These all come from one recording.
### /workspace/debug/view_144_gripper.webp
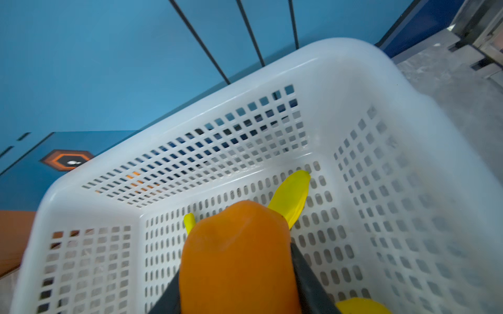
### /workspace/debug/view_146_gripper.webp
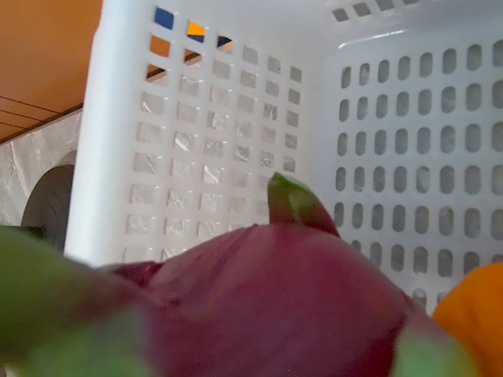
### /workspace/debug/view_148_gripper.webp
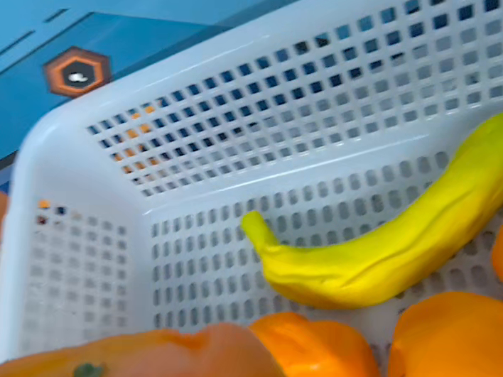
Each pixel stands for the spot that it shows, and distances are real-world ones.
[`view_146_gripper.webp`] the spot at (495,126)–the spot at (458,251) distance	49 millimeters
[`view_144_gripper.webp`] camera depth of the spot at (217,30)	133 millimeters
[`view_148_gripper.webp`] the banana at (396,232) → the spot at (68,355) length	212 millimeters
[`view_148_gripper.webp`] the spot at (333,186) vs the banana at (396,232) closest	the banana at (396,232)
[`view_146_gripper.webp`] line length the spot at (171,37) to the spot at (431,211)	123 millimeters
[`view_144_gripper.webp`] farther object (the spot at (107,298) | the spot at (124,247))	the spot at (124,247)
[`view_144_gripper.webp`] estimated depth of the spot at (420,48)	201 millimeters
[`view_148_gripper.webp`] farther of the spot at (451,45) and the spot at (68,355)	the spot at (451,45)
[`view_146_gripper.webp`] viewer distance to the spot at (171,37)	150 millimeters
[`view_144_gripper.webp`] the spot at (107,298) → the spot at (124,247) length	52 millimeters
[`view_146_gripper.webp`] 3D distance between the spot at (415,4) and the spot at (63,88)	301 millimeters
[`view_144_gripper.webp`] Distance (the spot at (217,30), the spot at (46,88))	131 millimeters
